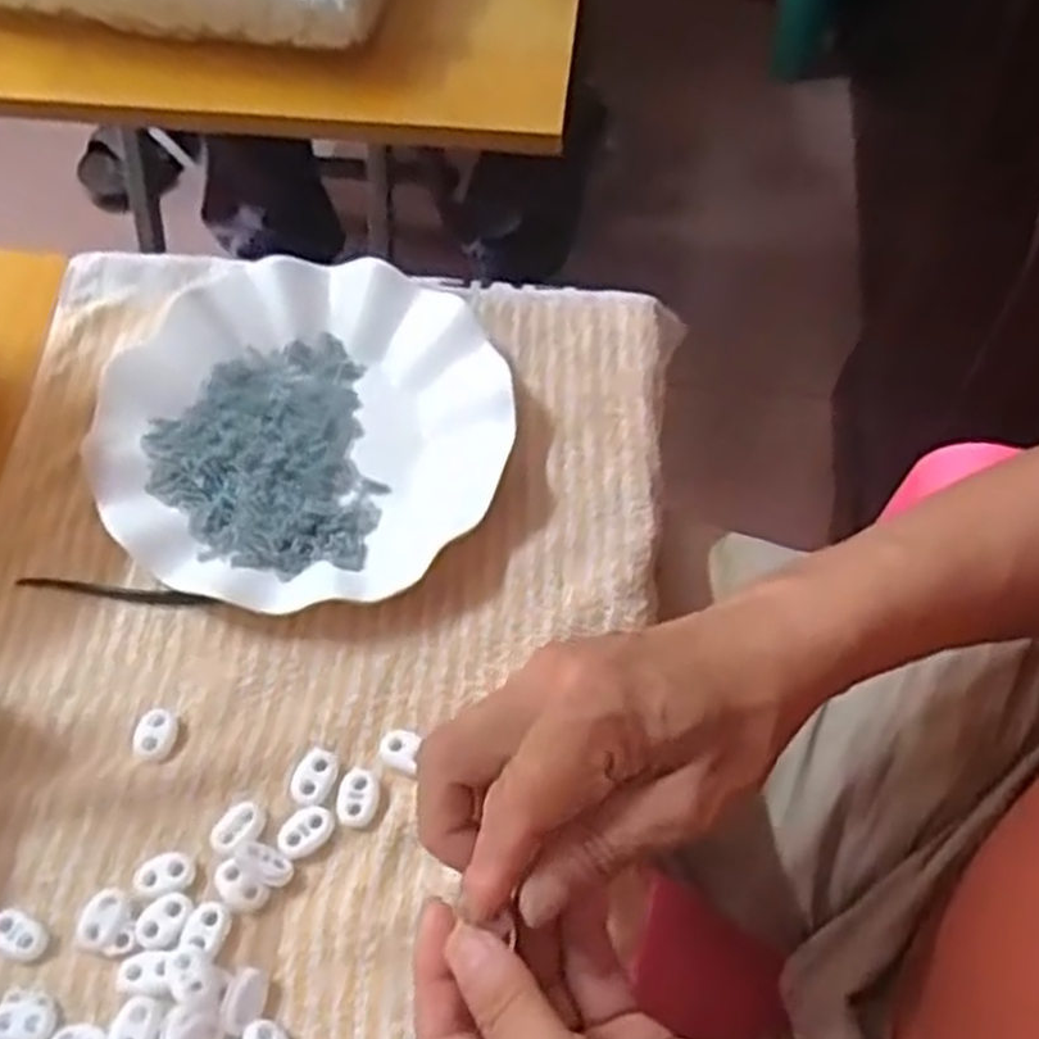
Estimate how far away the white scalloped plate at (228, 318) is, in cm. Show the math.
Endpoints: (85, 440), (514, 440)
Actual size ≈ 19.5 cm
Apparent size = 514 − 85 = 429 px
Focal length ≈ 1010 px
Depth = focal length × actual size ÷ apparent size = 1010 × 19.5 ÷ 429 = 45.9 cm
